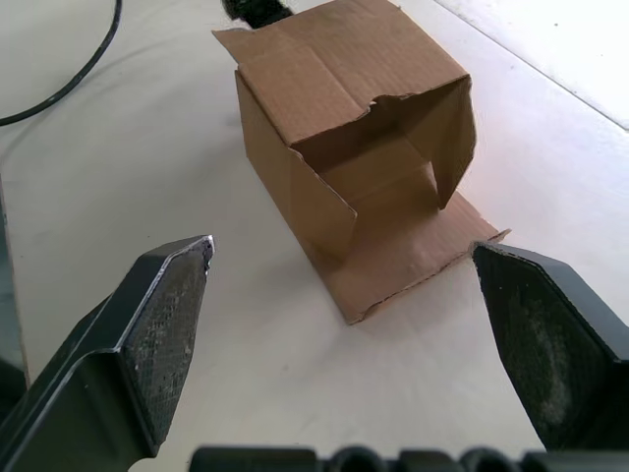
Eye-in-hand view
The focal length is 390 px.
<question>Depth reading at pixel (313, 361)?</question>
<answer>The camera is 8.1 inches from pixel (313, 361).</answer>
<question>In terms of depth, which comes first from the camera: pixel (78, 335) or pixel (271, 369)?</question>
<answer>Pixel (78, 335) is closest.</answer>
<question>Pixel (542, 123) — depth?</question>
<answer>Roughly 11.8 inches.</answer>
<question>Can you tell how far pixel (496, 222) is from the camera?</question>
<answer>9.9 inches, roughly.</answer>
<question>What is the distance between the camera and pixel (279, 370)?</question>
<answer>Depth: 8.0 inches.</answer>
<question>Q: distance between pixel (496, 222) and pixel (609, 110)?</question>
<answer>~6.0 inches</answer>
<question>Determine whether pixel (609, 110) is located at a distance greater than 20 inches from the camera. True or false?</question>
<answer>false</answer>
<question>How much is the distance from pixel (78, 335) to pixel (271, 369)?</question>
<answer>Somewhere around 6.1 inches.</answer>
